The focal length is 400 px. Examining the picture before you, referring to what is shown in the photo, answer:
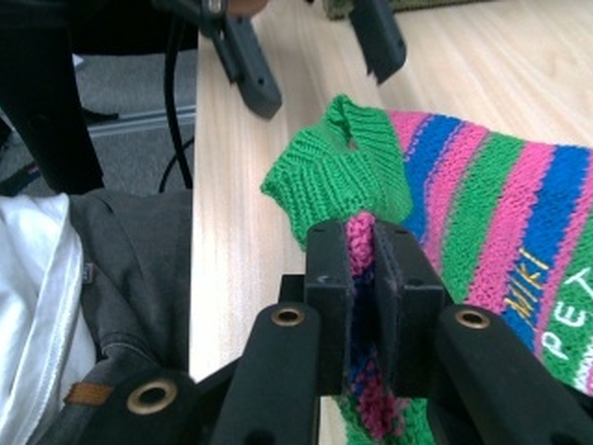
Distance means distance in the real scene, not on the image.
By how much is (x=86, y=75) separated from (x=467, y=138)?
5.038 ft

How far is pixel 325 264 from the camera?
0.274 ft

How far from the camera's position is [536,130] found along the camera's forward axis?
0.23 metres

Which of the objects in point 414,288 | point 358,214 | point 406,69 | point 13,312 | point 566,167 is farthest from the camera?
point 406,69

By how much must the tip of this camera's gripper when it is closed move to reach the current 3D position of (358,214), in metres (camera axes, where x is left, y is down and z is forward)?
(-0.005, -0.009, 0.011)

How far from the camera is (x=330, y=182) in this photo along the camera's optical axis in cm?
13.4

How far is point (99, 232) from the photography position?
12.43 inches

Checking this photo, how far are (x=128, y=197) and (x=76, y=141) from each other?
0.14m

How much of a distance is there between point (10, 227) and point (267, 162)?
0.20m

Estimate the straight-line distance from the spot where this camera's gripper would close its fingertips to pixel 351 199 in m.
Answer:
0.02

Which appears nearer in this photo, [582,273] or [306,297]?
[306,297]

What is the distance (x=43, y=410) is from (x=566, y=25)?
1.381 ft

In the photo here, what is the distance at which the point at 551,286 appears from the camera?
15.3 centimetres

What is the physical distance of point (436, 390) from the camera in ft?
0.23

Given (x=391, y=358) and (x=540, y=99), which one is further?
(x=540, y=99)

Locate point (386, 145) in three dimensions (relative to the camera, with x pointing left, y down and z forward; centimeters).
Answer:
(-3.9, -3.3, 17.3)

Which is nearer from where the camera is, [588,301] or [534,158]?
[588,301]

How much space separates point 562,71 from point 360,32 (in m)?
0.15

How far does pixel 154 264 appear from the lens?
0.31 metres

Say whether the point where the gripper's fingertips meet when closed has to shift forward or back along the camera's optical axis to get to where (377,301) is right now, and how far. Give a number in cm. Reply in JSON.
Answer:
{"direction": "back", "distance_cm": 2.0}

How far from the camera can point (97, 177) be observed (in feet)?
1.54

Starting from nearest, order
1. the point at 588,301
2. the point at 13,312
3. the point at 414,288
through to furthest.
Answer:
the point at 414,288 → the point at 588,301 → the point at 13,312

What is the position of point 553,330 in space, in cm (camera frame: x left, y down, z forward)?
(-9.7, 4.1, 14.7)

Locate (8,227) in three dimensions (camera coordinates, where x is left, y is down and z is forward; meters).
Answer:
(0.198, 0.003, 0.286)

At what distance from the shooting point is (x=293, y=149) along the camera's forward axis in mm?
154

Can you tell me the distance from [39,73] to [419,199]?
35.9 centimetres

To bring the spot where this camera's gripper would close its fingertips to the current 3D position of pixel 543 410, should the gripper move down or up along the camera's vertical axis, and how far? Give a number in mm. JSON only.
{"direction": "down", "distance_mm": 16}
